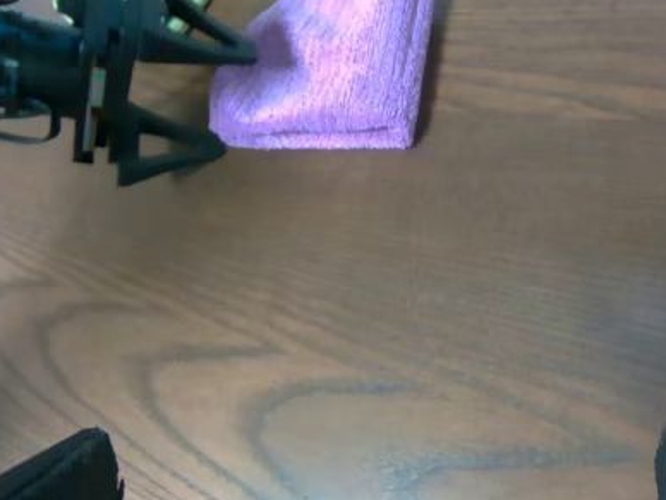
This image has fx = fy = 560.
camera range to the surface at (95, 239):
45 cm
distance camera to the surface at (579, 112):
32 cm
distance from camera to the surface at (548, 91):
33 cm
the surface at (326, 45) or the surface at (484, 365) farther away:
the surface at (326, 45)
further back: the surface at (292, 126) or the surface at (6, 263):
the surface at (6, 263)
